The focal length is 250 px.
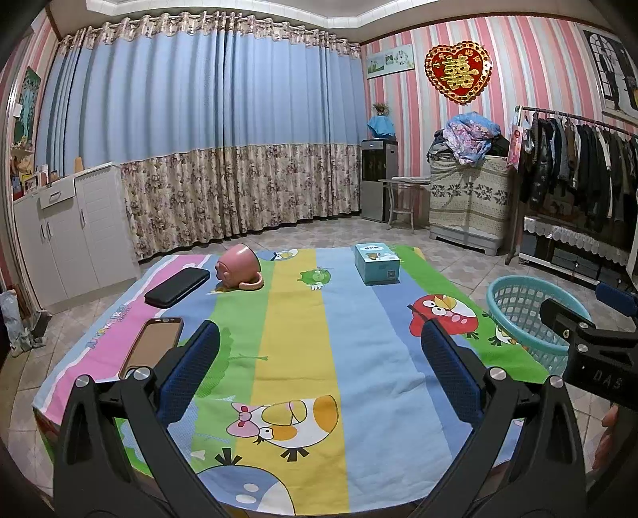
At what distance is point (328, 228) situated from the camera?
8.968 ft

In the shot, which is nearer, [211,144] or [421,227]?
[211,144]

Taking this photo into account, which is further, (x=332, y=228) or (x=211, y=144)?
(x=332, y=228)

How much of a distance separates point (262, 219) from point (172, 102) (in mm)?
1607

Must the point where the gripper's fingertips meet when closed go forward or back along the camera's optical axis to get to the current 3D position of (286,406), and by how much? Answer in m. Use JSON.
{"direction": "forward", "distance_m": 0.070}

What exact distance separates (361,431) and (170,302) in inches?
15.24

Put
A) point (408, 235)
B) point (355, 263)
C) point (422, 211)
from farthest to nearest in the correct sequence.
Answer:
point (422, 211)
point (408, 235)
point (355, 263)

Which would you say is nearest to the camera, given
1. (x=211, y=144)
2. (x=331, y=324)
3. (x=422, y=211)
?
(x=331, y=324)

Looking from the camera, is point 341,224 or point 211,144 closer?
point 211,144

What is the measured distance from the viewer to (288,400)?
0.224 m

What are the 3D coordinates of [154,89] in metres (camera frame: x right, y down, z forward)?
(-1.541, -1.530, 1.524)

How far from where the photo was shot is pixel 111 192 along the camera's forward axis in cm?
117.3

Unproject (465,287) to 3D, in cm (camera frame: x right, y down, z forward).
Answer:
(92.2, 21.6, 135.0)

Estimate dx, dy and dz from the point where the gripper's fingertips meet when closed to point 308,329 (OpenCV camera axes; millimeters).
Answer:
(-15, 75, 215)

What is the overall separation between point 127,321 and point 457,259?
6.743 feet

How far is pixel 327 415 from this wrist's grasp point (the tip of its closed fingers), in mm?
132

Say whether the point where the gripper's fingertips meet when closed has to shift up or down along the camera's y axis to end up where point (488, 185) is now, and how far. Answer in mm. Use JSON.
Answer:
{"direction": "up", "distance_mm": 604}

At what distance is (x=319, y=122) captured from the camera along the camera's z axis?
2.664 metres

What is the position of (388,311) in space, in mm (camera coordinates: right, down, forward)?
(111, 93, 377)

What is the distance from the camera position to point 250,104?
215.2 cm

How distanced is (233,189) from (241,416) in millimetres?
2432

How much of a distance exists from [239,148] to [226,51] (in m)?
1.137

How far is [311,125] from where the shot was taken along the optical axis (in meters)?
2.617

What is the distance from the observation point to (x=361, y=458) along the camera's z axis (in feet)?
0.491

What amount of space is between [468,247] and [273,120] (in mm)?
2370

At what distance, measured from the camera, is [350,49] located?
8.413 feet

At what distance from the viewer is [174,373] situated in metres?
0.066
